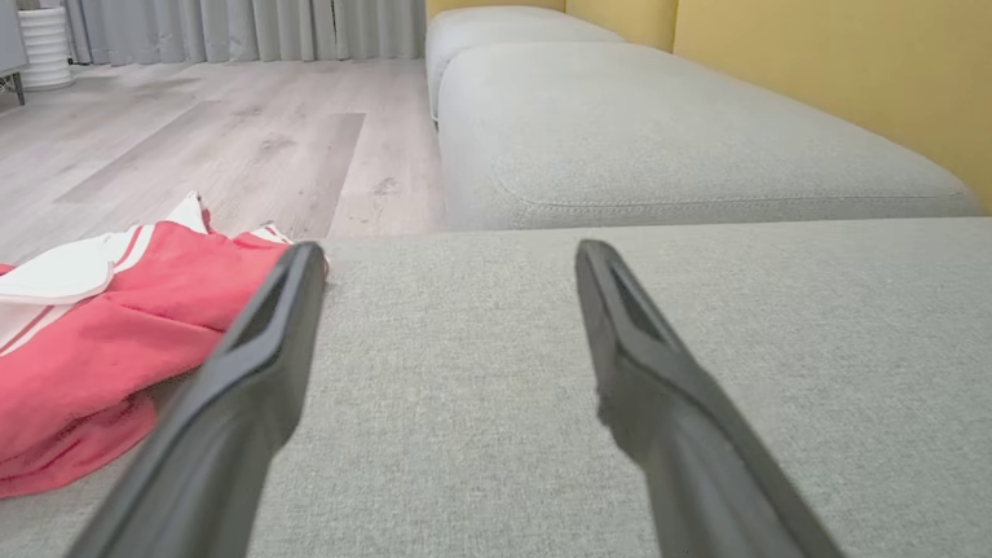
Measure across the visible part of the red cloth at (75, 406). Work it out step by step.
Real size ≈ 6.9 cm
Edge pixels: (27, 328), (109, 460)
Size in the image = √((109 − 27)² + (460 − 328)²) = 155 px
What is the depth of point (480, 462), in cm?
25.4
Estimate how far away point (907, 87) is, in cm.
84.4
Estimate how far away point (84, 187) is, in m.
1.697
